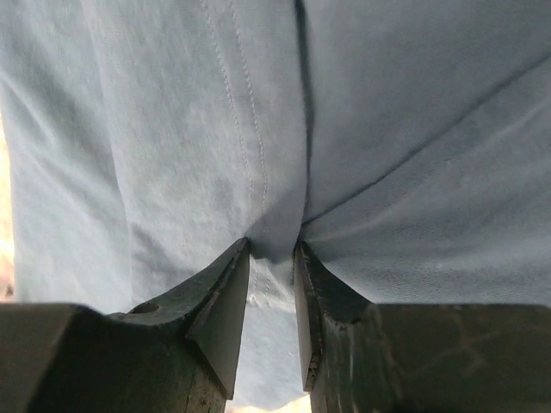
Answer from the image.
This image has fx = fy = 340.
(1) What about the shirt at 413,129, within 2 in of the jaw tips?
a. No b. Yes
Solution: a.
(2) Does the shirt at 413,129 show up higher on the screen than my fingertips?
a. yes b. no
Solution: a.
